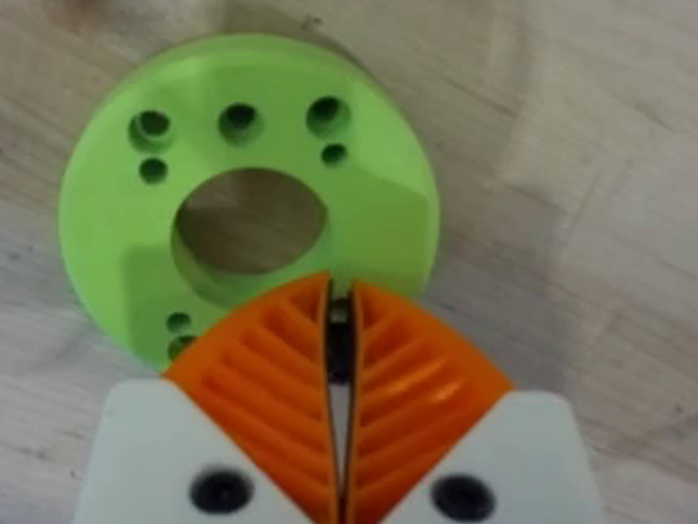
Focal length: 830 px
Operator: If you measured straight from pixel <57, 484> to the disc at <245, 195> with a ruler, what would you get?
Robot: ~11.1 cm
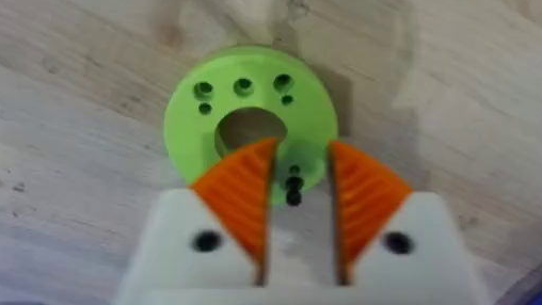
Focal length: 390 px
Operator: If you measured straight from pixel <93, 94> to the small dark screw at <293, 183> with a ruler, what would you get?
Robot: ~11.6 cm
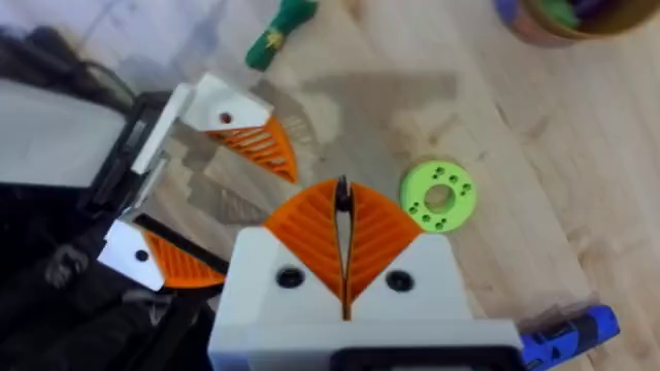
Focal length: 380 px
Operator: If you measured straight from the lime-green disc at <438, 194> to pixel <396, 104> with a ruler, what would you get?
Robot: ~12.3 cm
